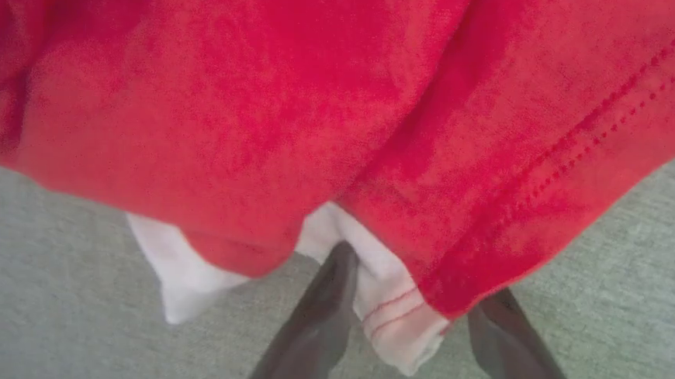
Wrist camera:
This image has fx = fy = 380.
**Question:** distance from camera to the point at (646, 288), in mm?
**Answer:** 82 mm

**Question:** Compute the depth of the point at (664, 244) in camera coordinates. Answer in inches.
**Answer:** 3.2 in

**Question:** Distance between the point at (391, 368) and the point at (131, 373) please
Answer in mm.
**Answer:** 84 mm

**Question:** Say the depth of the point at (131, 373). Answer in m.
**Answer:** 0.127 m

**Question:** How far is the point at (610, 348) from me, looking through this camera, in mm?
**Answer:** 85 mm

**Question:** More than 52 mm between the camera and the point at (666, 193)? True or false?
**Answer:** True

